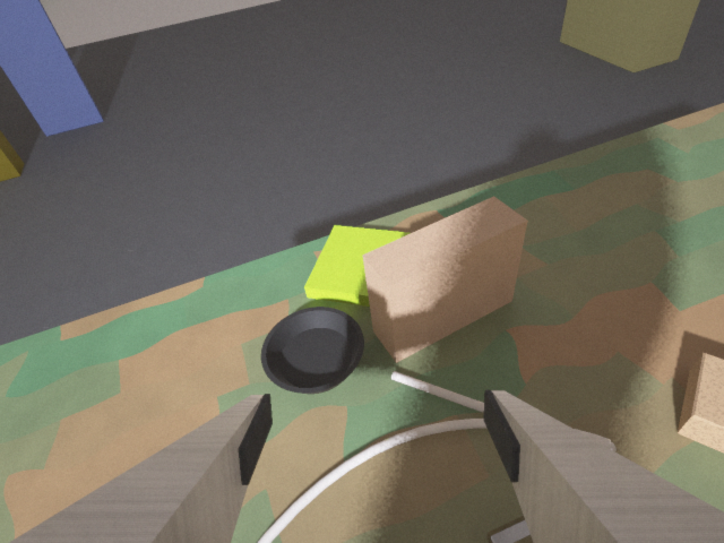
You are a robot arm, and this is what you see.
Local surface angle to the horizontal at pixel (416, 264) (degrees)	0°
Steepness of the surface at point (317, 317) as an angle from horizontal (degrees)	62°
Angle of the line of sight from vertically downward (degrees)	45°
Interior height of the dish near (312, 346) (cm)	0.9 centimetres
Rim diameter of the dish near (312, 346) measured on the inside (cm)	4.7 centimetres
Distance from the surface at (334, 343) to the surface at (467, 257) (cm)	8.3 centimetres
